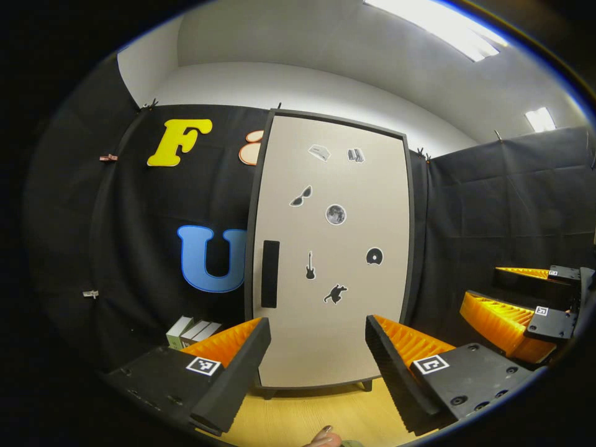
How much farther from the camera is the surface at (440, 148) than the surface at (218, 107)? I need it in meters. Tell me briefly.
Around 0.359 metres, I think.
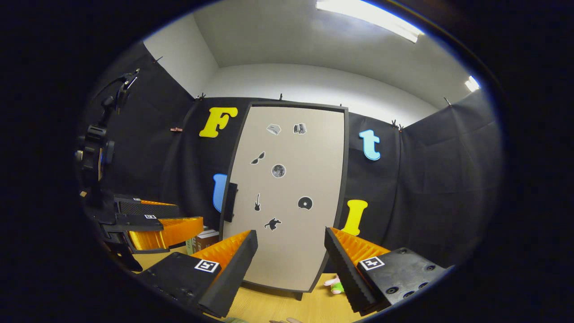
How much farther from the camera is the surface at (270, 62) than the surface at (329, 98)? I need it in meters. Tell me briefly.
Around 0.199 metres, I think.
